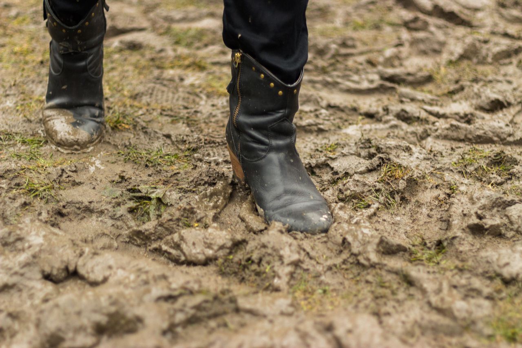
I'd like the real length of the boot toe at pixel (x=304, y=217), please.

~9.2 cm.

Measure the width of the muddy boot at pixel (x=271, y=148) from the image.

~9.5 cm.

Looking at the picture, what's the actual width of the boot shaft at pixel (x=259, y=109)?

~9.7 cm.

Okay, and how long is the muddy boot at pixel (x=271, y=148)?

~27.0 cm.

